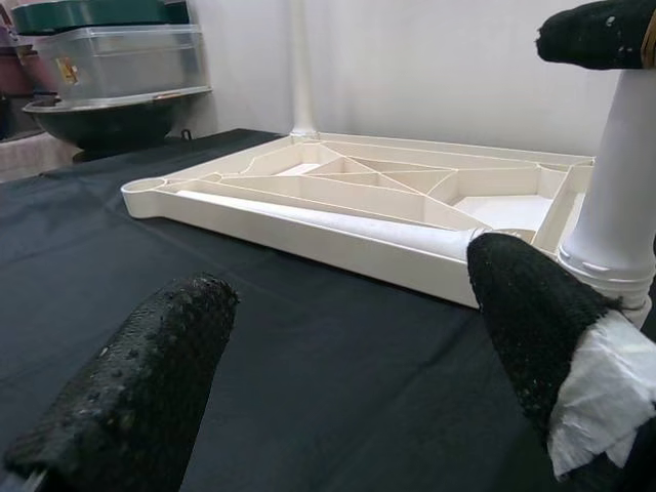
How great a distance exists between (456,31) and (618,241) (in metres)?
0.480

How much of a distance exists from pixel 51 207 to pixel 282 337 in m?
0.414

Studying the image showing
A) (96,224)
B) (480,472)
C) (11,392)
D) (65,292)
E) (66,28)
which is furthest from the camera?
(66,28)

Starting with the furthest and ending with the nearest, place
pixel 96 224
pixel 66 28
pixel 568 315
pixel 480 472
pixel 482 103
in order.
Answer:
pixel 66 28, pixel 482 103, pixel 96 224, pixel 480 472, pixel 568 315

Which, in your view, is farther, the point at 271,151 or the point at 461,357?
the point at 271,151

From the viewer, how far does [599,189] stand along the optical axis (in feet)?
0.736

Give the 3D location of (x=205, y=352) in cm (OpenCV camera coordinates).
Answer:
(-2.5, 2.2, 8.2)

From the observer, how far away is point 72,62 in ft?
2.800

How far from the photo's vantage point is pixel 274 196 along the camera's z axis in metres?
0.407

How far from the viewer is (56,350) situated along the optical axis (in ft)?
0.844

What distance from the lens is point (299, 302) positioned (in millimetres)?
290

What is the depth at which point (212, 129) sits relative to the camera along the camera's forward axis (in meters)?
1.027

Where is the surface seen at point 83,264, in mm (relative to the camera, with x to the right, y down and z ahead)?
(-220, 20, 364)

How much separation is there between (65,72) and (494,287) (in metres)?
1.076

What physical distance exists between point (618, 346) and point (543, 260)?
0.023 metres

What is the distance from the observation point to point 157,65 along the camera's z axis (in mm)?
894

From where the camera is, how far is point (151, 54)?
87.8cm

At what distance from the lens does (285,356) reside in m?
0.241

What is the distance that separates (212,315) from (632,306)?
248 mm

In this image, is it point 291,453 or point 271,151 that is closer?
point 291,453

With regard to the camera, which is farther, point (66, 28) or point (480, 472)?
point (66, 28)

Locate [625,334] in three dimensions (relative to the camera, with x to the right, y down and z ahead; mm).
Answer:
(43, 13, 61)

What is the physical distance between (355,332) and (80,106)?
34.29 inches
